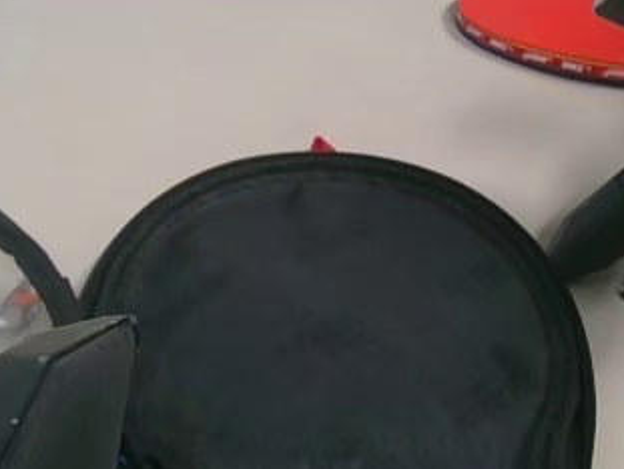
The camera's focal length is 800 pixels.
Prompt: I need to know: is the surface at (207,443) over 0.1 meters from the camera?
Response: yes

